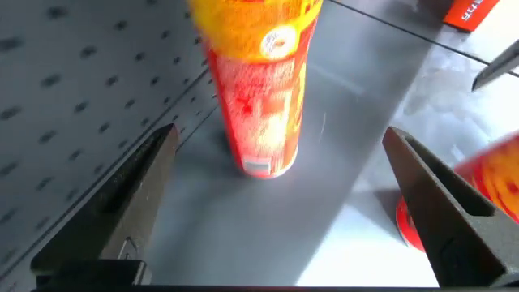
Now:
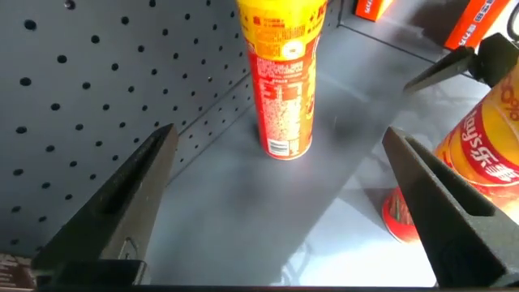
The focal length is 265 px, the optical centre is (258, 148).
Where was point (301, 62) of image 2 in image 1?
[292, 61]
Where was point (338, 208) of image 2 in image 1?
[337, 239]
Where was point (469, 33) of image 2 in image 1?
[475, 5]
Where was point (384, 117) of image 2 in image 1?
[384, 113]
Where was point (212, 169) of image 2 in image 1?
[173, 195]
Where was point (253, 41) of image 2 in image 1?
[210, 28]
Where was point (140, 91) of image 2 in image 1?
[34, 111]
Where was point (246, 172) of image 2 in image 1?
[217, 196]
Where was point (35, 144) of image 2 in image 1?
out of view
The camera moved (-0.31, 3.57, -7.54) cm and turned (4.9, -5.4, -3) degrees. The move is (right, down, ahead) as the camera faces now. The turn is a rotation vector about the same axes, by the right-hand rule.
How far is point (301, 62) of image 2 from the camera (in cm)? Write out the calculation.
Match in image 1: (292, 61)
Lens distortion: small
With the camera's turn undone = (292, 61) rotated by (-4.9, 5.4, 3) degrees = (321, 87)
Disparity in y = 87 - 62 = 25 px
Pixels from centre = 87 - 148 = -61 px
Depth = (focal length * move down - pixels from centre * move ahead) / disparity = (265 * 3.57 - (-61) * (-7.54)) / 25 = (946.05 - 459.94) / 25 = 486.11 / 25 = 19.4 cm
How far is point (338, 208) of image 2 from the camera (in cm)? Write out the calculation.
Match in image 1: (337, 239)
Lens distortion: small
With the camera's turn undone = (337, 239) rotated by (-4.9, 5.4, 3) degrees = (363, 274)
Disparity in y = 274 - 208 = 66 px
Pixels from centre = 274 - 148 = 126 px
Depth = (focal length * move down - pixels from centre * move ahead) / disparity = (265 * 3.57 - 126 * (-7.54)) / 66 = (946.05 - (-950.04)) / 66 = 1896.09 / 66 = 28.7 cm
